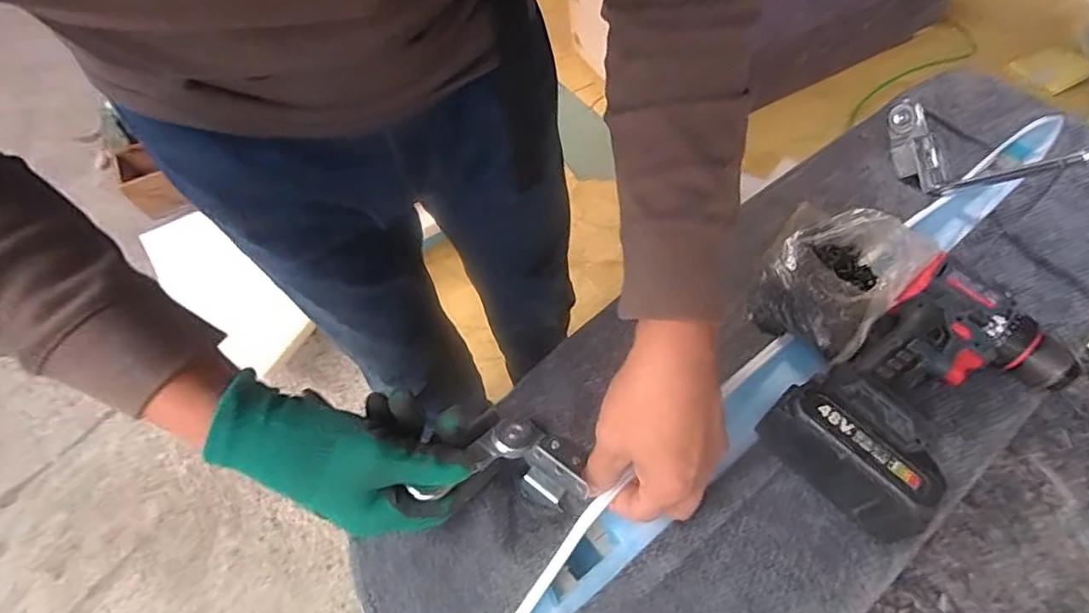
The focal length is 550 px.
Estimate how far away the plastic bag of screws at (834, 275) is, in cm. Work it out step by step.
Edge pixels: (891, 213), (805, 342)
Physical size ≈ 13.7 cm
Size in pixels = √((891 - 805)² + (342 - 213)²) = 155 px
Depth = focal length × physical size / size in pixels = 550 × 13.7 / 155 = 48.6 cm
